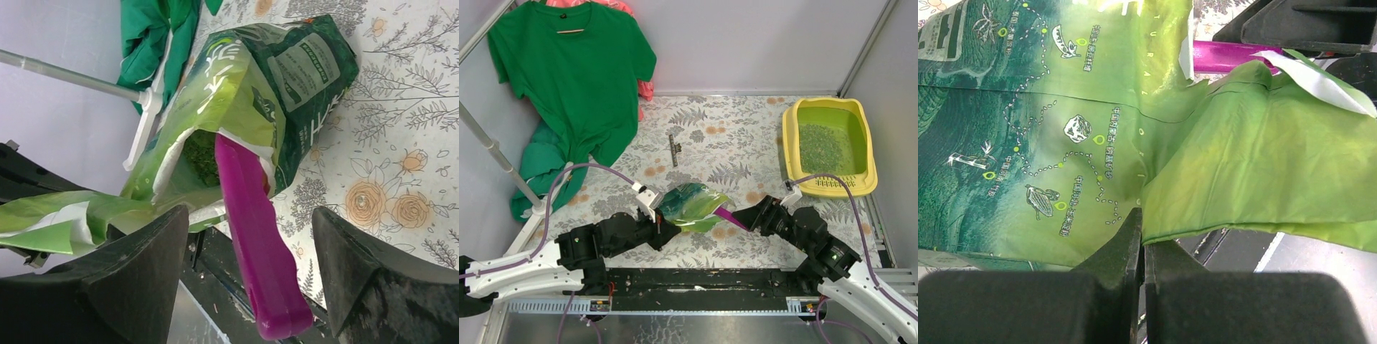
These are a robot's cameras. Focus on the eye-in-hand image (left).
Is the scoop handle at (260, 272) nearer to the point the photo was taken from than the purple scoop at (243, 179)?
Yes.

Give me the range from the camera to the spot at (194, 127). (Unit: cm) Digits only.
16.5

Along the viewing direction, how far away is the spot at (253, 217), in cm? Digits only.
15.0

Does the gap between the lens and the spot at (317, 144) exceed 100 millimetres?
Yes.

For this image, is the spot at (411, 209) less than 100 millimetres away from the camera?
No.

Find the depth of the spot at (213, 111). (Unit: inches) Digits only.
6.5

